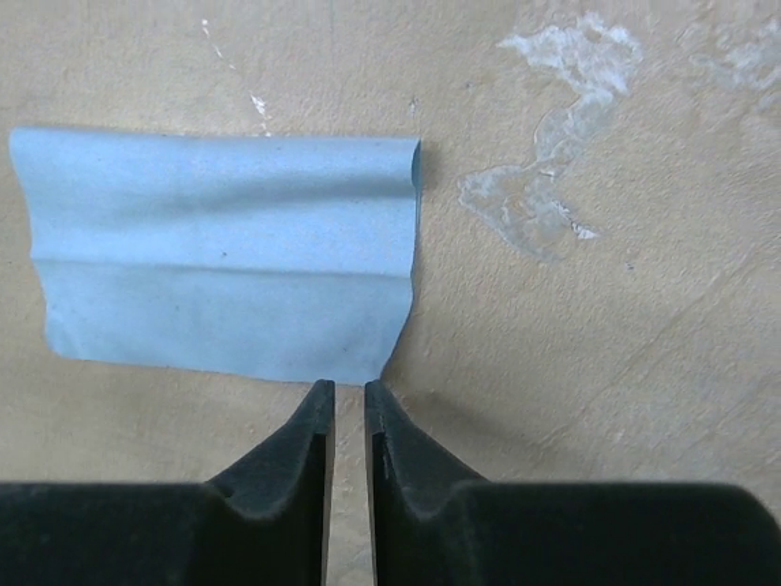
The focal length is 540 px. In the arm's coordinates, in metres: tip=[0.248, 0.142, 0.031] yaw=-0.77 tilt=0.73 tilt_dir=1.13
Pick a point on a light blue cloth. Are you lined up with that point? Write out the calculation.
Light blue cloth: pixel (252, 258)
Going straight down, the gripper lands at: (368, 372)
Gap right in the image ≈ -0.037 m
Gap up in the image ≈ 0.035 m
Image right, in the arm's axes = (cos(yaw), sin(yaw)) = (cos(-0.77), sin(-0.77)) = (0.718, -0.696)
Image up, in the arm's axes = (-sin(yaw), cos(yaw)) = (0.696, 0.718)
Move = gap right × image right + gap up × image up = -0.037 × (0.718, -0.696) + 0.035 × (0.696, 0.718) = (-0.002, 0.051) m
New position = tip + move = (0.248, 0.142) + (-0.002, 0.051) = (0.246, 0.193) m
Length of the move = √((-0.002)² + 0.051²) = 0.051 m
Lined up (within 0.02 m)? 0.051 ≥ 0.02, so no
